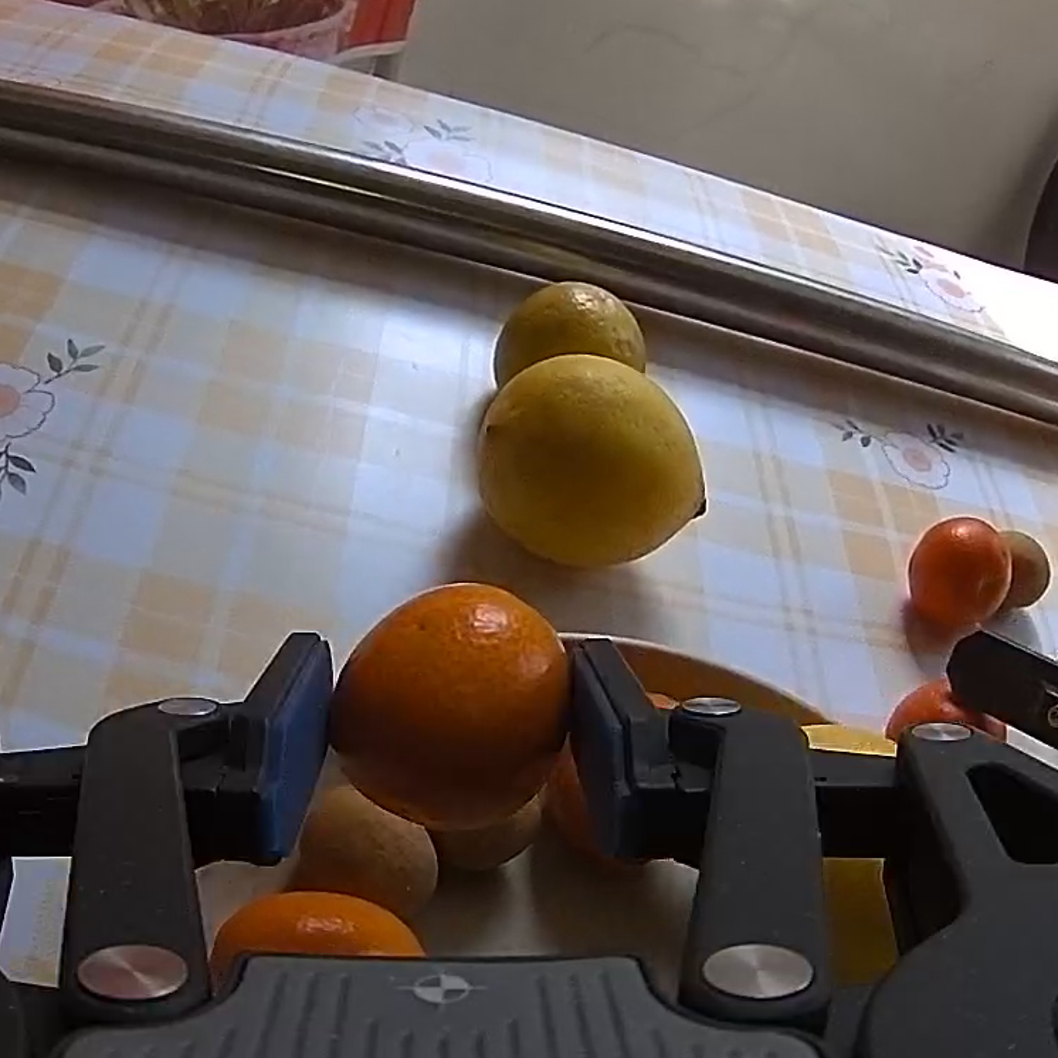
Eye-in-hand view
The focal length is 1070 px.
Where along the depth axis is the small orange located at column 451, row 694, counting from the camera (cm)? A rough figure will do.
Estimated at 13 cm.
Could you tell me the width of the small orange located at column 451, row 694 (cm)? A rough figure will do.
That'd be about 3 cm.
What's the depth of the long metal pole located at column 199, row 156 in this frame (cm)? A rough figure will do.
Looks like 36 cm.
